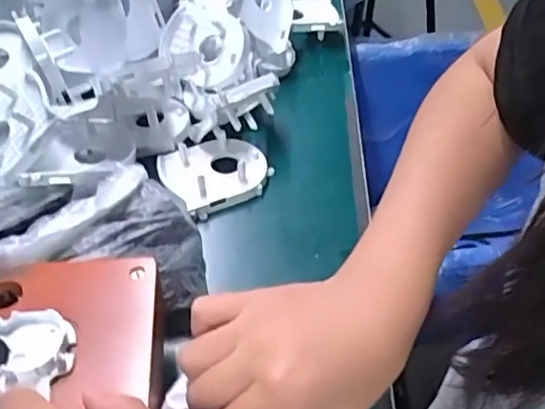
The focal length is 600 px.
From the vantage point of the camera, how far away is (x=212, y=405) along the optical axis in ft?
0.92

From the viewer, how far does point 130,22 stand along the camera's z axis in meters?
0.53

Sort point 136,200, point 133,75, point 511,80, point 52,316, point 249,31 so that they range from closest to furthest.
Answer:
1. point 52,316
2. point 511,80
3. point 136,200
4. point 133,75
5. point 249,31

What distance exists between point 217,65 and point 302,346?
306mm

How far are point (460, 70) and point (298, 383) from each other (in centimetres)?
24.9

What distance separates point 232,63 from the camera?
49.6 centimetres

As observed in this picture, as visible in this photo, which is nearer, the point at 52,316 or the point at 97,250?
the point at 52,316

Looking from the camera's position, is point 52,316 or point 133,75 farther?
point 133,75

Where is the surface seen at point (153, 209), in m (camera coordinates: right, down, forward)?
(-0.079, 0.003, 0.404)

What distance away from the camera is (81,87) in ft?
1.64

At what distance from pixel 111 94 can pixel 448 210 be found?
0.24m

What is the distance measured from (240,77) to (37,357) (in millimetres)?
291

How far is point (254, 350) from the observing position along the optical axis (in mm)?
274

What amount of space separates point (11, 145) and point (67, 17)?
0.13m

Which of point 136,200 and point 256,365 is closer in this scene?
point 256,365

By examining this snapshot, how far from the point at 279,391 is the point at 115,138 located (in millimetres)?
276

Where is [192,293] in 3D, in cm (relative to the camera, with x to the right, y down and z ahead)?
(-5.0, 5.6, 37.8)

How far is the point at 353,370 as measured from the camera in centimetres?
27.1

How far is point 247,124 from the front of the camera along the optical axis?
0.51 metres

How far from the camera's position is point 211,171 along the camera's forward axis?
465 mm

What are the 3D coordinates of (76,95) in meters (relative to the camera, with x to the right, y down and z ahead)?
(-0.161, -0.089, 0.504)

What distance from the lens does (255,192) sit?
18.08 inches

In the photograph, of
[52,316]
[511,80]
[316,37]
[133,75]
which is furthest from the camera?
[316,37]
